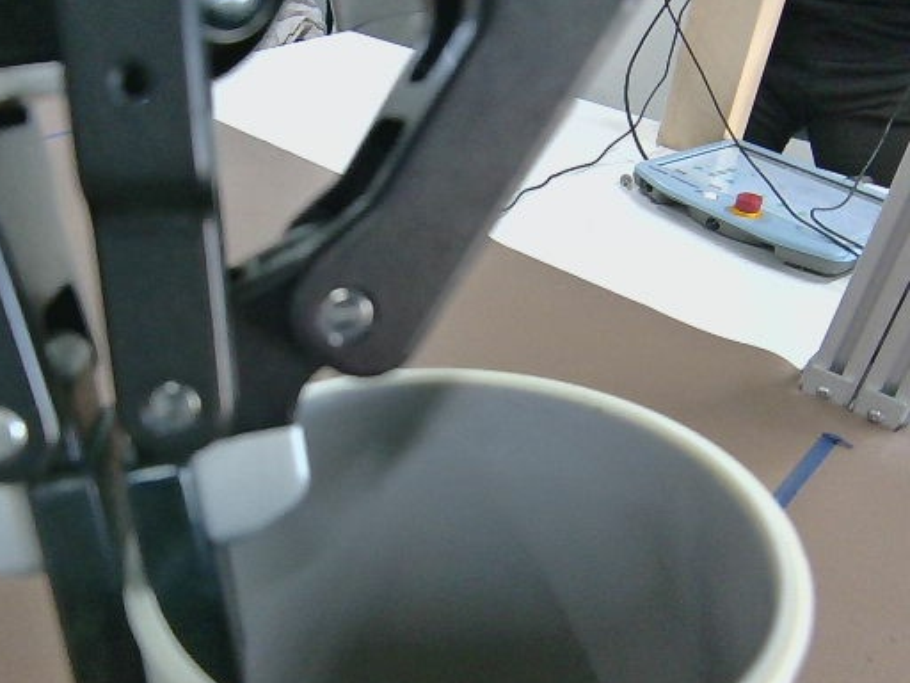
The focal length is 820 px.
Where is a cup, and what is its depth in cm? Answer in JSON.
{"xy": [521, 577], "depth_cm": 14.7}
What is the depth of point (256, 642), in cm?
13.6
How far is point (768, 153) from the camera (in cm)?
111.9
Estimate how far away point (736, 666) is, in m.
0.105
